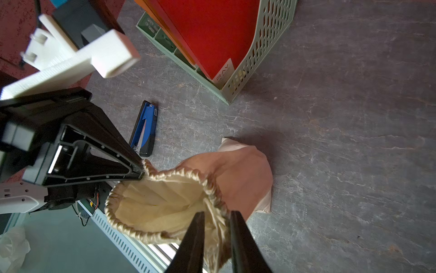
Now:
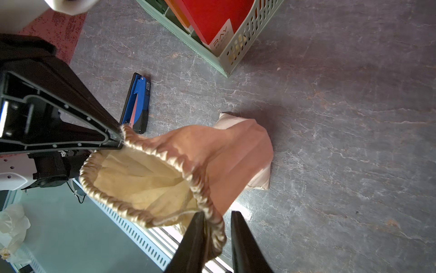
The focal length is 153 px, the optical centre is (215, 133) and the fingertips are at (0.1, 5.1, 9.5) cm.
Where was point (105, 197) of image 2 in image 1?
[127, 228]
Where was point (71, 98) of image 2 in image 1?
[106, 140]
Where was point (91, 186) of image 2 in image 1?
[114, 218]
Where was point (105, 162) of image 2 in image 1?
[126, 192]
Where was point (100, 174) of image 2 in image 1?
[121, 204]
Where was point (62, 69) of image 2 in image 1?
[100, 115]
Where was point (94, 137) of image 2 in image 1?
[119, 169]
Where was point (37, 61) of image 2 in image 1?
[83, 111]
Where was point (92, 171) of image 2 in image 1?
[115, 202]
